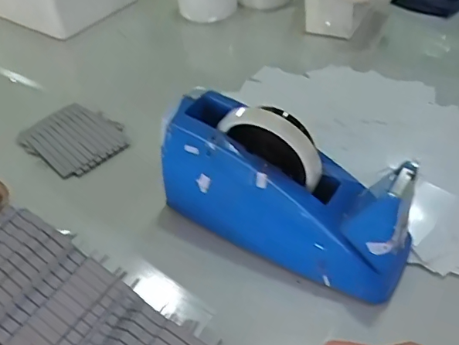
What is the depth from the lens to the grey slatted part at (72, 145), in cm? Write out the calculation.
Edges: (17, 138), (129, 144)
Actual size across the line of sight ≈ 12.4 cm
Size in the image = √((129 - 17)² + (144 - 138)²) = 112 px
Focal length ≈ 480 px
Depth = focal length · actual size / size in the image = 480 · 12.4 / 112 = 53.1 cm
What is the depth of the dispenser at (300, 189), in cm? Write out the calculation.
Edges: (162, 143), (412, 242)
Actual size across the line of sight ≈ 21.6 cm
Size in the image = √((412 - 162)² + (242 - 143)²) = 269 px
Depth = focal length · actual size / size in the image = 480 · 21.6 / 269 = 38.5 cm
